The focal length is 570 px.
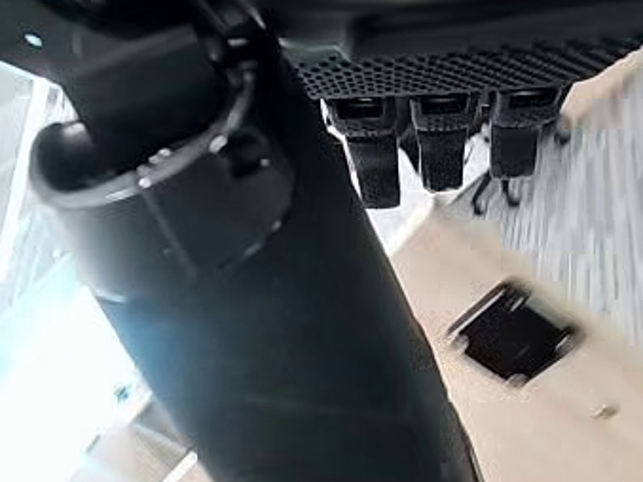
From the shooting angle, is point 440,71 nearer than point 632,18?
No

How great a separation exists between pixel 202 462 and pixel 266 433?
1.0cm

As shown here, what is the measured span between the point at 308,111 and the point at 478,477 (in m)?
0.065

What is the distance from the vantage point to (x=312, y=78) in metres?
0.079

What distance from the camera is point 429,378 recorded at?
75 millimetres

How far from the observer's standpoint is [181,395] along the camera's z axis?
68 mm

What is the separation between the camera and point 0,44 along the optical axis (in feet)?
0.221

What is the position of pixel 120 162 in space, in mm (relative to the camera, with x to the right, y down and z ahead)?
(-22, -9, 65)

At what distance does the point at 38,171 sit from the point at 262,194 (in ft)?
0.083

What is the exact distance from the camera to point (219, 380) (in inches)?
2.63

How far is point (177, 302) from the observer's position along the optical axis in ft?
0.205

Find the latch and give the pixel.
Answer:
[513,334]

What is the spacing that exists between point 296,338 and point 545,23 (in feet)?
0.144

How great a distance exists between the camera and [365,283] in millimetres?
67

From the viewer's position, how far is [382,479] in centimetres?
7.2

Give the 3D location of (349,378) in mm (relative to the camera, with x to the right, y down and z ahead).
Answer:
(3, 16, 68)
